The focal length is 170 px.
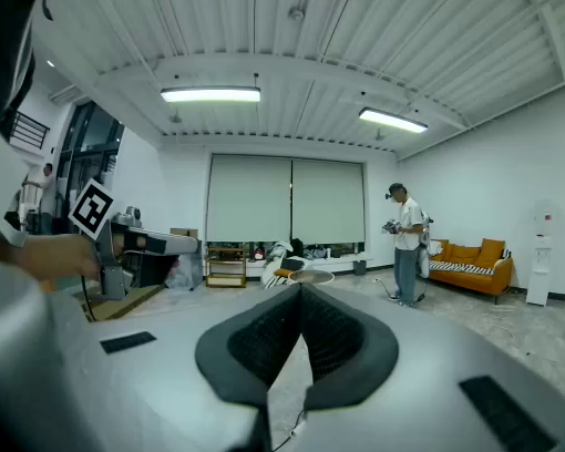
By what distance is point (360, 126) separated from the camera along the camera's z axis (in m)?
2.444

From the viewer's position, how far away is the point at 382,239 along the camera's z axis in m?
3.370

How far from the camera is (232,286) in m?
2.868

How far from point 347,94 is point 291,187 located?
6.736 feet

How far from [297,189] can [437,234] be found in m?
3.008

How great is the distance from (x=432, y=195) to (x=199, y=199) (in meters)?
4.615

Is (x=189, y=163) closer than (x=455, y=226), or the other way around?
(x=455, y=226)

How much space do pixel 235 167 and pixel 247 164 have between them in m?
0.259

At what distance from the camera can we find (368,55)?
3.374 feet

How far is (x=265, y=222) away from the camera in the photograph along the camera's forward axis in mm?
3392

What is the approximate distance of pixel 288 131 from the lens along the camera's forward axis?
285.1 cm

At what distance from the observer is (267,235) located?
3407 mm

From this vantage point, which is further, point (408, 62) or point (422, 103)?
point (422, 103)

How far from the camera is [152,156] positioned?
2945mm

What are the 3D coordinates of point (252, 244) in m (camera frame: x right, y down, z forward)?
(-0.620, 0.375, 3.449)

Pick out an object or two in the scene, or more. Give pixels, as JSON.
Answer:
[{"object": "orange sofa", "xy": [473, 258]}]

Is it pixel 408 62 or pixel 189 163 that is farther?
pixel 189 163

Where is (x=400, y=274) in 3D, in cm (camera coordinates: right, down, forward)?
(144.3, 64.8, 178.1)
